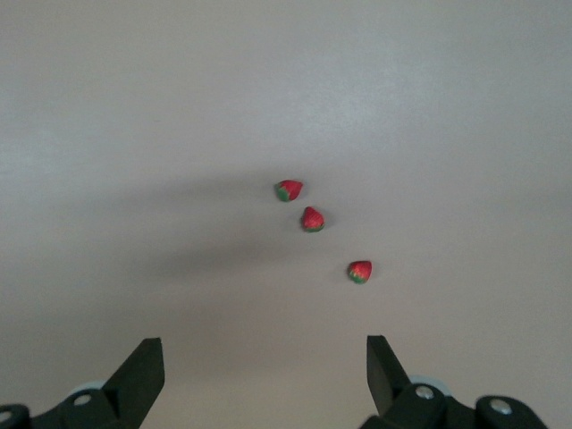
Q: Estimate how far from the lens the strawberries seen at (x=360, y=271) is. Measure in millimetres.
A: 511
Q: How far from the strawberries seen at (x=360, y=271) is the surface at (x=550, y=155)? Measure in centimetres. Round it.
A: 32
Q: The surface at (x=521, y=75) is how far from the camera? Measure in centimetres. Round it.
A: 47
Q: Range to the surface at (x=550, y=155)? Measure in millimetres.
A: 492
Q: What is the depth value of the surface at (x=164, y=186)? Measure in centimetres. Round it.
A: 51
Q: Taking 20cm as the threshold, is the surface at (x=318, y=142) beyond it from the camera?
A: yes
